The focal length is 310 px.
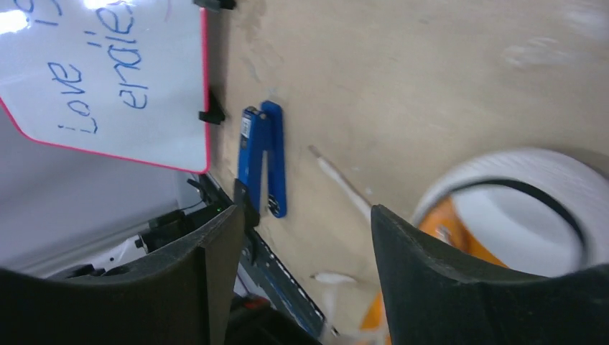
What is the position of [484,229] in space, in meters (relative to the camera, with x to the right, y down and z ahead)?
(0.085, 0.025, 0.152)

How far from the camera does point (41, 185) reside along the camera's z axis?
2.070 ft

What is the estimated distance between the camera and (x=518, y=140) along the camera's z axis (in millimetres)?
166

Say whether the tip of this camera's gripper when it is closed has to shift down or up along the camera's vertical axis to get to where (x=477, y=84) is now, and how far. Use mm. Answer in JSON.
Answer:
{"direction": "up", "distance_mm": 67}

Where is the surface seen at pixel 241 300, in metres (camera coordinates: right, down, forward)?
(-0.050, 0.090, 0.228)

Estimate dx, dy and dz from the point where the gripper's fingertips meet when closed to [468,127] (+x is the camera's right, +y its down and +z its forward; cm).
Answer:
(9.6, -4.5, 3.5)

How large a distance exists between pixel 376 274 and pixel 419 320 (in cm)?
22.5

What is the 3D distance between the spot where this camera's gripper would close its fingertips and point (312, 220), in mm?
212

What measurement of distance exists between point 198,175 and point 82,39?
11.43 inches

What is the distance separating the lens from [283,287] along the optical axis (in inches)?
19.31

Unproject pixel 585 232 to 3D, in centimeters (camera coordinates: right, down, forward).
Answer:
(10.8, 2.2, 12.1)

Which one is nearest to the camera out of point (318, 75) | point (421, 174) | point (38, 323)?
point (38, 323)

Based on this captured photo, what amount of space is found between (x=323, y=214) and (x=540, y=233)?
0.222 meters

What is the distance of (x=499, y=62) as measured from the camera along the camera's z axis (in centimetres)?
16.0

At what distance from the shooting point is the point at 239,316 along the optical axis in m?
0.208

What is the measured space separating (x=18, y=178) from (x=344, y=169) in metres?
0.675

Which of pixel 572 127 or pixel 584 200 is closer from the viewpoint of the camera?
pixel 584 200

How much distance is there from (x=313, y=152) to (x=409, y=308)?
0.754ft

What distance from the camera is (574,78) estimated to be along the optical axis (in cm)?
14.0

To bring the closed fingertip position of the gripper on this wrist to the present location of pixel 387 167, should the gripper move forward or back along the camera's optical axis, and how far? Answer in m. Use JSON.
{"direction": "forward", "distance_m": 0.095}

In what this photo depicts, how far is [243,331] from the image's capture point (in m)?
0.201

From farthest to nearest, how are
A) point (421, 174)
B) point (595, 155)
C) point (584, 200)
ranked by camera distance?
point (421, 174)
point (595, 155)
point (584, 200)

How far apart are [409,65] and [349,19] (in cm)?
5.9

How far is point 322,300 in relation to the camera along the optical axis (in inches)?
16.00

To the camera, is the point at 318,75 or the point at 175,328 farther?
the point at 318,75

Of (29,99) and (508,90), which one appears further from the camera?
(29,99)

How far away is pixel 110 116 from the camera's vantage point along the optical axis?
0.440 metres
